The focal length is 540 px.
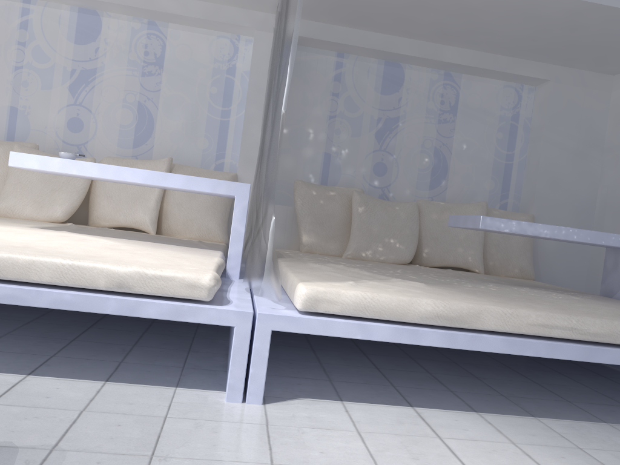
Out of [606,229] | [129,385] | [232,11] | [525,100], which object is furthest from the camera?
[525,100]

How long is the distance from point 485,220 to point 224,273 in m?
1.33

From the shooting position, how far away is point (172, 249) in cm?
253

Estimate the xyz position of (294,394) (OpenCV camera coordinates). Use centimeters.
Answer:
(-5, 57, 189)

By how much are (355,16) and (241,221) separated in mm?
1846

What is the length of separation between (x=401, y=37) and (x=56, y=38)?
7.88 feet

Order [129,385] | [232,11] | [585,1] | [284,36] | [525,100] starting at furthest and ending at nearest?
1. [525,100]
2. [232,11]
3. [585,1]
4. [284,36]
5. [129,385]

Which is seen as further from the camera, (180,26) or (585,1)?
(180,26)

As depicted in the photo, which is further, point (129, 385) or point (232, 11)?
point (232, 11)

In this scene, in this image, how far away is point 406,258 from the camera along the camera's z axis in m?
3.56

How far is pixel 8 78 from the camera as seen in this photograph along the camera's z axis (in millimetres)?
3674

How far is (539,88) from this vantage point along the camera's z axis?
4125 millimetres

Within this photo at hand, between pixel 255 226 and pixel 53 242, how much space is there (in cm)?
77

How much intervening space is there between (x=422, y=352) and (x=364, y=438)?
136 cm

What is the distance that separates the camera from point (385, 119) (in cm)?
404

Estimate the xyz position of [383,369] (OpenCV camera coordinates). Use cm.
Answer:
(33, 61, 239)

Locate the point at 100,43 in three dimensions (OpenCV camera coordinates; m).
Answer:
(-1.46, -1.32, 3.75)

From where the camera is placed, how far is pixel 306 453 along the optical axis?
1420mm

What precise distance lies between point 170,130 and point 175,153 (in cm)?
17

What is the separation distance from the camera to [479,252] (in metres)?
3.71

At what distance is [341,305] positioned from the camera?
1.77m

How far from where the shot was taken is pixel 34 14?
12.1 ft

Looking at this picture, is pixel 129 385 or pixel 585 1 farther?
pixel 585 1
